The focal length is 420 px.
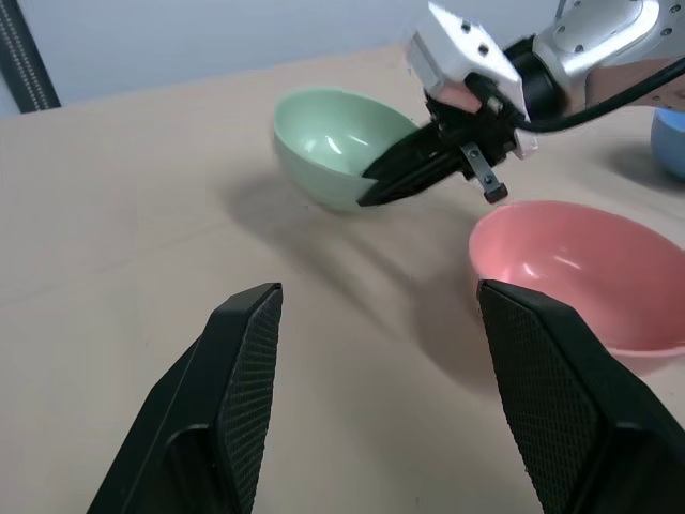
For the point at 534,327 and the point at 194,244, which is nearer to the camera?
the point at 534,327

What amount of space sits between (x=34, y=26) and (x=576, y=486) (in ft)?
3.133

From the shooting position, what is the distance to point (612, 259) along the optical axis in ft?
0.932

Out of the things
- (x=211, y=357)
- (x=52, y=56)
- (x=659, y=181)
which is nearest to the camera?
(x=211, y=357)

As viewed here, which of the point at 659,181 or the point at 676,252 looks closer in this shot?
the point at 676,252

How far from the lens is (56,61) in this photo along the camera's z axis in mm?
748

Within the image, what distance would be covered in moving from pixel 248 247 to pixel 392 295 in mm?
122

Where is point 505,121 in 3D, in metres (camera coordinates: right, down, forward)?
(0.086, -0.072, 0.221)

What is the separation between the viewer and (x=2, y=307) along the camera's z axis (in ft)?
0.941

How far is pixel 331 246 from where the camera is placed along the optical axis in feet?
1.112

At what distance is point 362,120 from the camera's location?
360mm

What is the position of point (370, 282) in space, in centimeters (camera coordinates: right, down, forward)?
(2.0, 1.7, 30.8)

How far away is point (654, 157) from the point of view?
0.449 meters

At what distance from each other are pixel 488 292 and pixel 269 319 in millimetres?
50

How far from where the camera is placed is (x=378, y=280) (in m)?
0.309

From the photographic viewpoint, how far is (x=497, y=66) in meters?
0.207

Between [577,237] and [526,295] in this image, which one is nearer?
[526,295]

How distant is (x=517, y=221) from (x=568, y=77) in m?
0.094

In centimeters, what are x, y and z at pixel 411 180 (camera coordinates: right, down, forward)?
(4.3, -4.9, 26.4)

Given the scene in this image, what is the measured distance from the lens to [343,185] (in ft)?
0.933

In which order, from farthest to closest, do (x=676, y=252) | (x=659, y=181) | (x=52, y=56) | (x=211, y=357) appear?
(x=52, y=56) > (x=659, y=181) > (x=676, y=252) > (x=211, y=357)

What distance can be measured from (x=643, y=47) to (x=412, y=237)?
18.8cm

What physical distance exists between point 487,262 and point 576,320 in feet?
0.709
